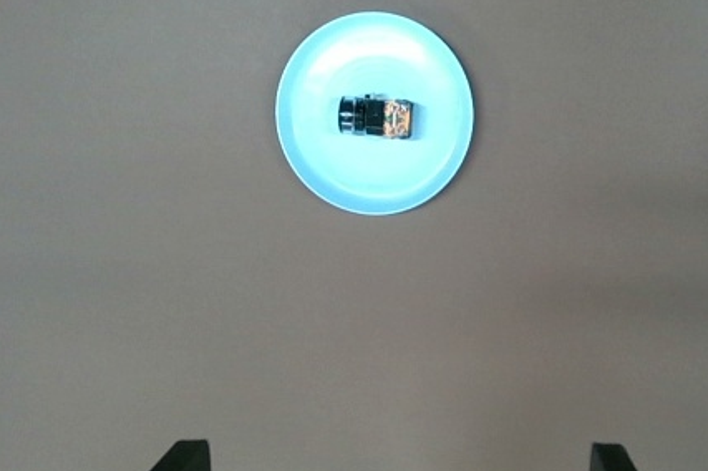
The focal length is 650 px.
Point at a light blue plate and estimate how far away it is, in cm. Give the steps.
Position in the image: (363, 53)
Edges: (285, 68), (463, 157)
Size in pixels = √((463 - 285)² + (157 - 68)²) = 199 px
Physical size ≈ 18.5 cm
Depth = focal length × physical size / size in pixels = 650 × 18.5 / 199 = 60.4 cm
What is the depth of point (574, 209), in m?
0.617
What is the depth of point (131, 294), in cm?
67.5
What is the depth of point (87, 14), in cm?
61.8
